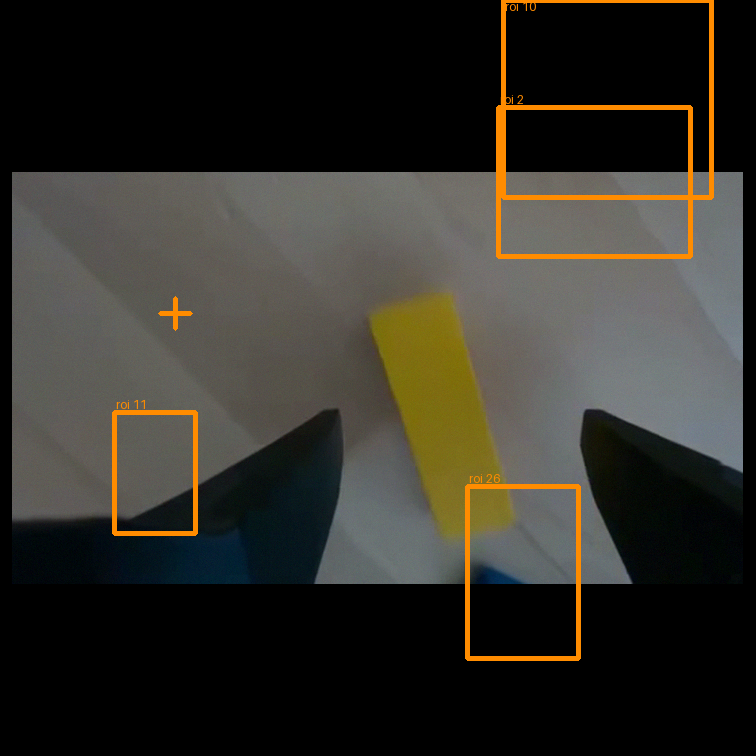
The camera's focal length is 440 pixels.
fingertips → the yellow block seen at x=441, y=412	0.6 inches
